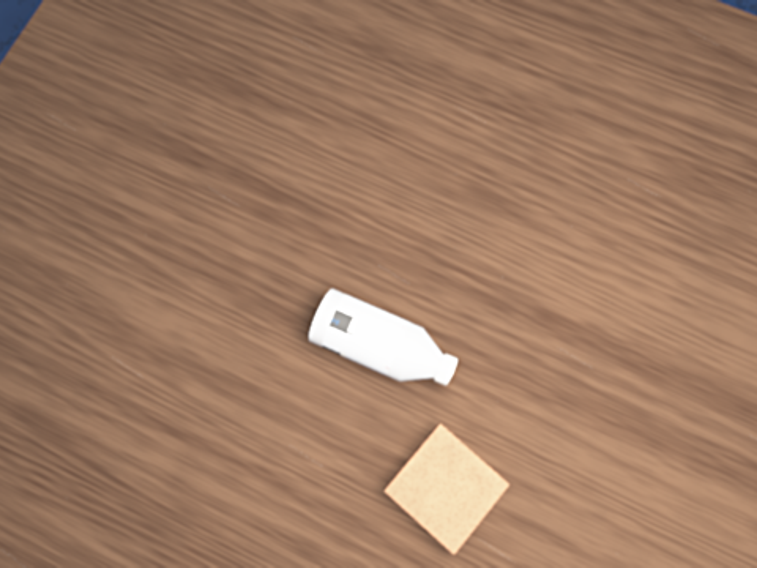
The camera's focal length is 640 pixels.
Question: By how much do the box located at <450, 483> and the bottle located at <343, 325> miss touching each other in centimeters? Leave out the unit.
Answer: 3.8

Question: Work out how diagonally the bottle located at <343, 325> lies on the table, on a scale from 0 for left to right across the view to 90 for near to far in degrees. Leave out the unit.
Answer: 24

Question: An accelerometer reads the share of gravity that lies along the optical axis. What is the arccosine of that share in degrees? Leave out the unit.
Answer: 13

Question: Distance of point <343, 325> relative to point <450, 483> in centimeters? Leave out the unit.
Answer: 18.6

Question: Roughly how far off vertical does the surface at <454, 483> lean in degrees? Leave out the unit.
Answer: 90

